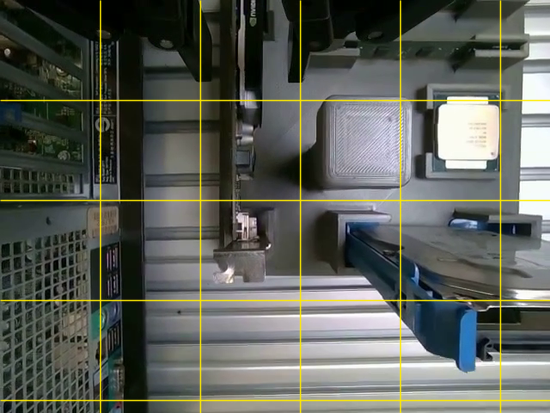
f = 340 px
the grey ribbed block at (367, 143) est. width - 3 cm
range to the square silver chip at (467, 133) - 23 cm
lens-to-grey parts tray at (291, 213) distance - 25 cm
